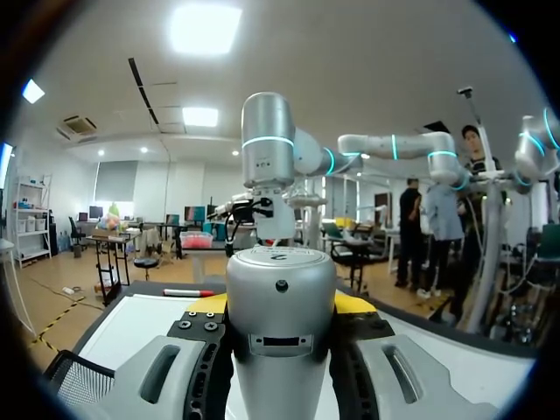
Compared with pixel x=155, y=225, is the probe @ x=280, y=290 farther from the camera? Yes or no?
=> No
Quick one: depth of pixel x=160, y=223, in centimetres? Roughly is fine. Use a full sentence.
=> Pixel x=160, y=223 appears at a camera distance of 368 centimetres.
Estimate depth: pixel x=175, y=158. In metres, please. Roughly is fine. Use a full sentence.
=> Pixel x=175, y=158 sits 3.89 metres from the camera.
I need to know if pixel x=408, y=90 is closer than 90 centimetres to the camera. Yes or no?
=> No
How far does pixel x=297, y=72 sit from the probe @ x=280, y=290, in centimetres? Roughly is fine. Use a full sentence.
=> distance from the probe @ x=280, y=290 to pixel x=297, y=72 is roughly 236 centimetres
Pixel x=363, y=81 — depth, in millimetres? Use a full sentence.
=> Pixel x=363, y=81 appears at a camera distance of 1691 millimetres.
